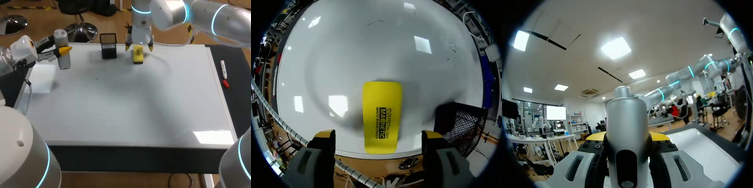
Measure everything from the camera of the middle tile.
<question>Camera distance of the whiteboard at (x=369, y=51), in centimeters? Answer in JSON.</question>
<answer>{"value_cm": 12.1}</answer>
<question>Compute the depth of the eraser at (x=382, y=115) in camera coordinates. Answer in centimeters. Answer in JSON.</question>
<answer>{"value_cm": 10.2}</answer>
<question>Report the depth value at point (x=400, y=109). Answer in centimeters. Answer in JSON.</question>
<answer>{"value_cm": 10.4}</answer>
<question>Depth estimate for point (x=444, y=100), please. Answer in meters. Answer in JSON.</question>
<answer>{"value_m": 0.131}</answer>
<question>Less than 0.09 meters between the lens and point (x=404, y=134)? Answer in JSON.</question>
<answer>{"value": false}</answer>
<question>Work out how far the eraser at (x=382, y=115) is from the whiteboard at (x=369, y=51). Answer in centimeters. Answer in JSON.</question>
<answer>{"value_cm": 10.1}</answer>
